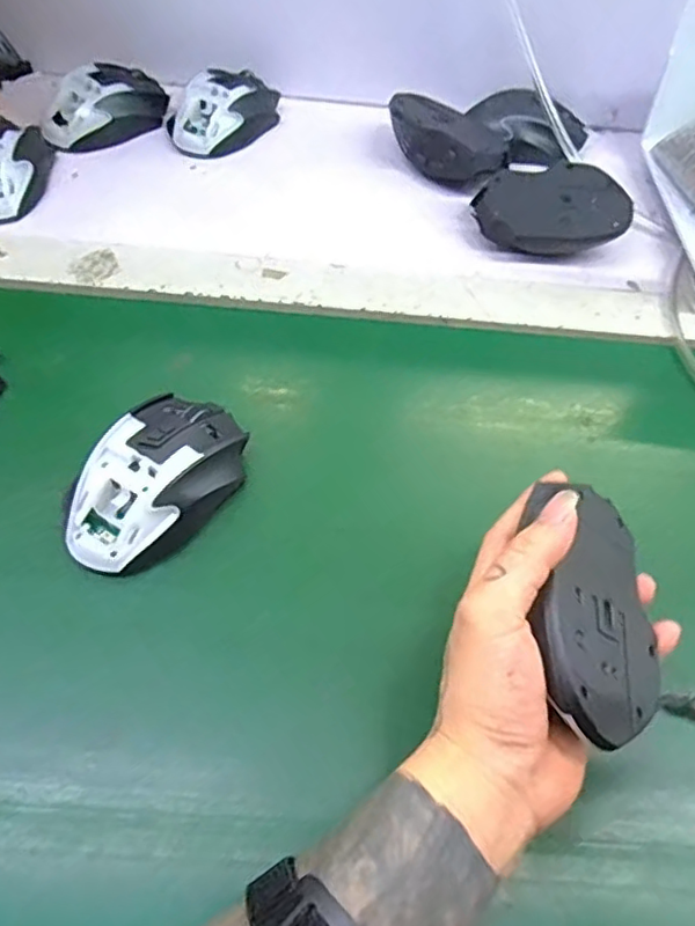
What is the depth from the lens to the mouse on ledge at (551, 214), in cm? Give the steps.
Edges: (476, 222), (630, 198)
True size parallel to the image plane ≈ 12.2 cm
Size in the image = √((630 − 476)² + (222 − 198)²) = 156 px
Focal length ≈ 690 px
Distance = focal length × true size ÷ size in the image = 690 × 12.2 ÷ 156 = 54.0 cm
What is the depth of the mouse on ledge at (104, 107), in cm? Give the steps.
Edges: (42, 132), (167, 94)
True size parallel to the image plane ≈ 11.4 cm
Size in the image = √((167 − 42)² + (132 − 94)²) = 131 px
Distance = focal length × true size ÷ size in the image = 690 × 11.4 ÷ 131 = 60.0 cm
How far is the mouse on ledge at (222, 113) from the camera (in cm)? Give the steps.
Edges: (165, 118), (279, 118)
True size parallel to the image plane ≈ 10.2 cm
Size in the image = 279 − 165 = 114 px
Distance = focal length × true size ÷ size in the image = 690 × 10.2 ÷ 114 = 61.7 cm
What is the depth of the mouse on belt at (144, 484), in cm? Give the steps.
Edges: (220, 406), (76, 563)
True size parallel to the image plane ≈ 11.9 cm
Size in the image = √((220 − 76)² + (563 − 406)²) = 213 px
Distance = focal length × true size ÷ size in the image = 690 × 11.9 ÷ 213 = 38.5 cm
